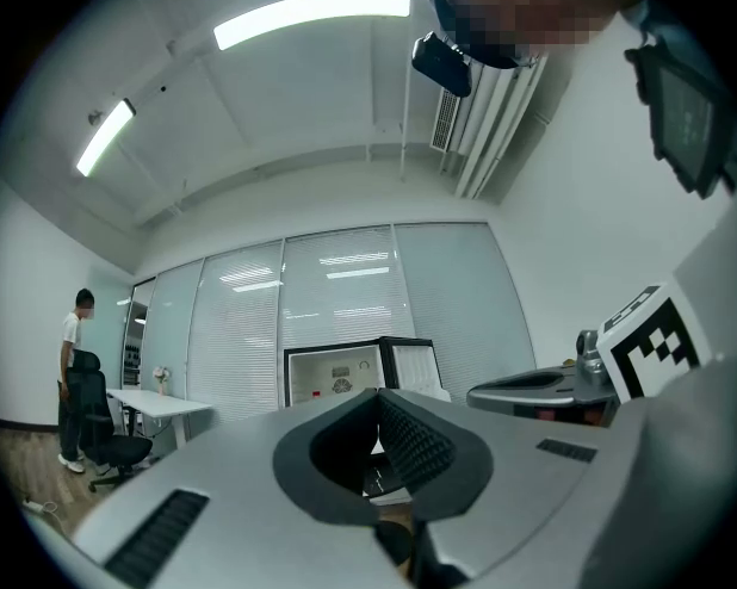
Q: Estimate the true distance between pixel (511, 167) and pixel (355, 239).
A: 1.87 metres
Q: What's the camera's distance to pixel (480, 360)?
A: 1.22 metres
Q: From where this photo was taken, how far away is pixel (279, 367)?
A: 1.31 metres
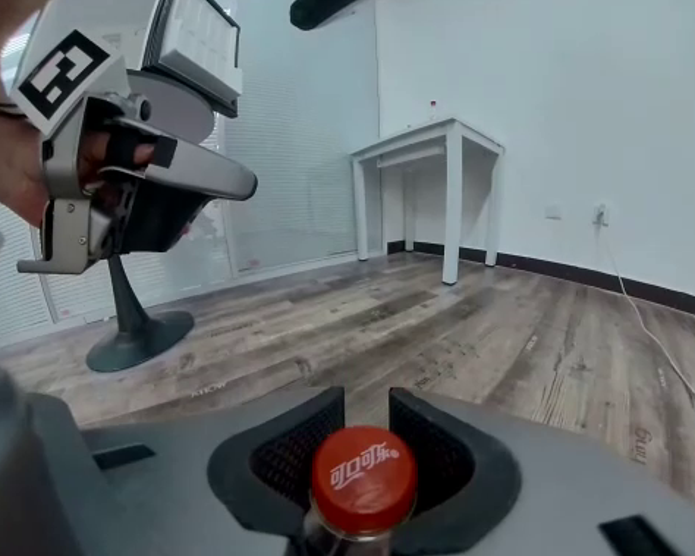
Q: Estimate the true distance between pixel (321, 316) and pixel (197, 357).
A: 0.41 metres
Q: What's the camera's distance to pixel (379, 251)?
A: 1.70 metres
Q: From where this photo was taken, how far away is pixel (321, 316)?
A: 0.76 metres
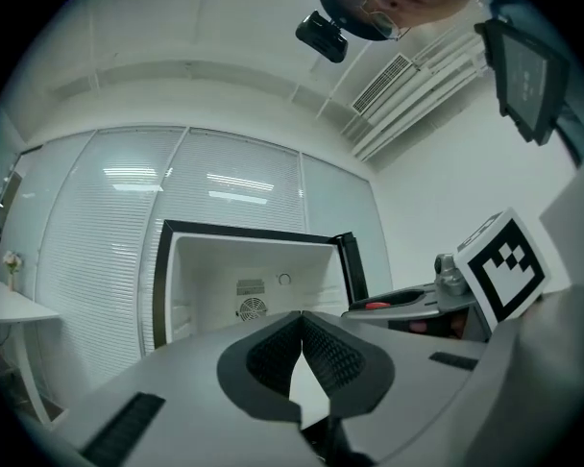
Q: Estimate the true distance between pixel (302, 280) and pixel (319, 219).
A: 0.80 metres
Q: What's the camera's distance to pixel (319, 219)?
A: 1.22 metres
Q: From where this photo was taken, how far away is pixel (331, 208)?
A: 1.33 metres
